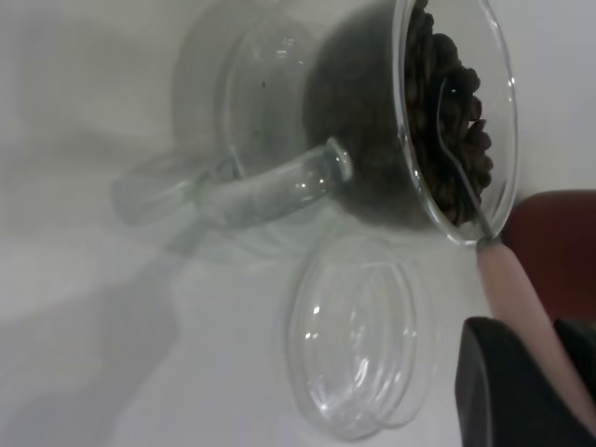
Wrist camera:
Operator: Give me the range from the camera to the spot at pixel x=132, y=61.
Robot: 18.7 cm.
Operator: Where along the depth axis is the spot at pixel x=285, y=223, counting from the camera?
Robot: 23.7 cm.
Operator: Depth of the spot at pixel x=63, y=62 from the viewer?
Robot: 17.0 cm.
